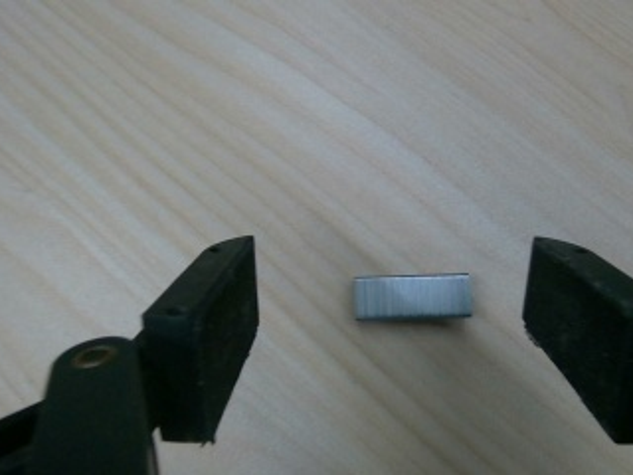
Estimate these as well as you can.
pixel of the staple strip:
(412, 295)
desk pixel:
(234, 119)
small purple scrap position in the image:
Can't see any small purple scrap
